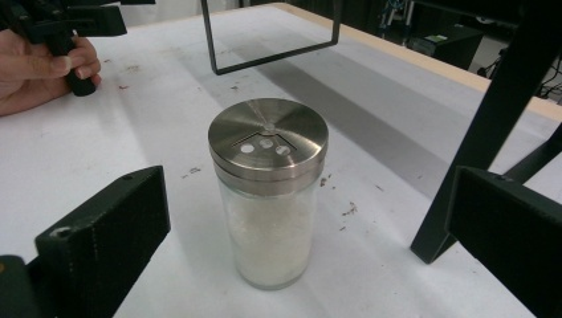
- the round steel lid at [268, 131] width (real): 1.7 inches
